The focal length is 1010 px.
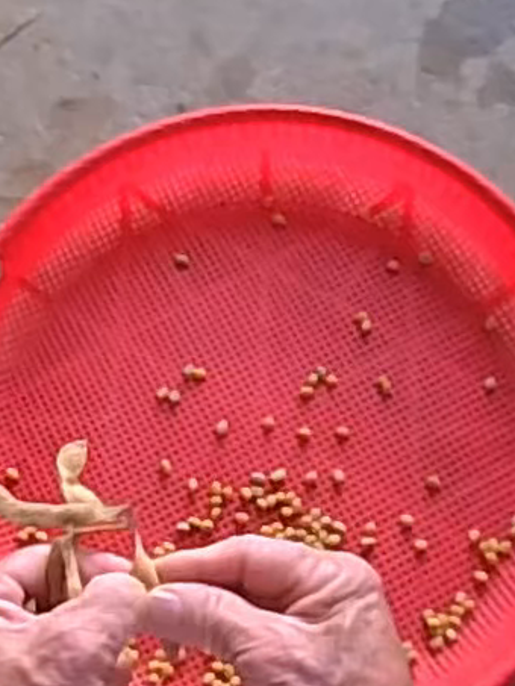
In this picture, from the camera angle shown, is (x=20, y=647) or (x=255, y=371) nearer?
(x=20, y=647)

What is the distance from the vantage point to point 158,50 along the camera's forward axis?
84.9 centimetres

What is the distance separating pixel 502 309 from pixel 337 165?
0.166 meters

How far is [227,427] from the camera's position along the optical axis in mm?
733

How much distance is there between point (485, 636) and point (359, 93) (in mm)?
437

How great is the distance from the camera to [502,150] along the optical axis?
2.698 feet

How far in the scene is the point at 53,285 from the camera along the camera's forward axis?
76.8cm

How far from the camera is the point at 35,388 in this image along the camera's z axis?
0.748 m

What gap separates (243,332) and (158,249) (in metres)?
0.097

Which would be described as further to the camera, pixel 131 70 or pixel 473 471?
pixel 131 70

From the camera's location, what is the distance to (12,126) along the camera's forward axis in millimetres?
831

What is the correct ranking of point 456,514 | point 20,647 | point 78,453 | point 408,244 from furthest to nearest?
point 408,244
point 456,514
point 78,453
point 20,647

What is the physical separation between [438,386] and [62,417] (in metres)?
0.277

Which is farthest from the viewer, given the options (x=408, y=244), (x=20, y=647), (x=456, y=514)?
(x=408, y=244)

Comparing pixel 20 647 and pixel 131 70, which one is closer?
pixel 20 647

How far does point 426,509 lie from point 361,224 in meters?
0.227

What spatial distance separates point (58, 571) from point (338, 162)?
0.500 metres

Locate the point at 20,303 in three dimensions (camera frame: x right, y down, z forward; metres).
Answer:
(-0.180, -0.030, 0.758)

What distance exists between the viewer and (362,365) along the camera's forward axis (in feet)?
2.463

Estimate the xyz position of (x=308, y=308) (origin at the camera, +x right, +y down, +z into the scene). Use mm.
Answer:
(38, -26, 767)

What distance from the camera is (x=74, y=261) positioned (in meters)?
0.774

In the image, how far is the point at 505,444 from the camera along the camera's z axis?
74.0 centimetres

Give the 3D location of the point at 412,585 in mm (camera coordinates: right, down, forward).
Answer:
(107, 167, 702)
